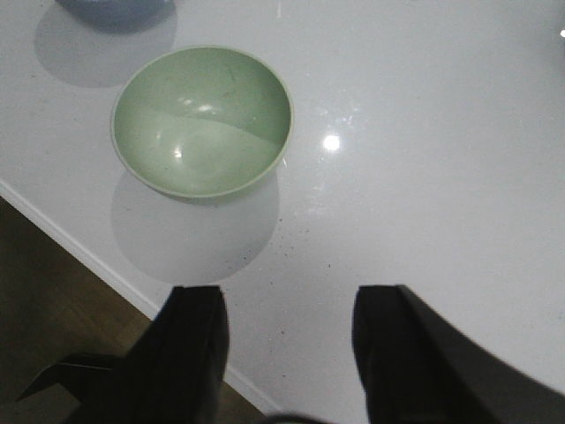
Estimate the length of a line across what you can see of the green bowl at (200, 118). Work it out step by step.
Real size ~ 12.8 cm
Opposite edges: (112, 122), (290, 122)
Apparent size = 290 - 112 = 178 px
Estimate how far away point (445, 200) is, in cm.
36.3
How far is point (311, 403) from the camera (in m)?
0.299
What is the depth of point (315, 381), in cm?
30.5
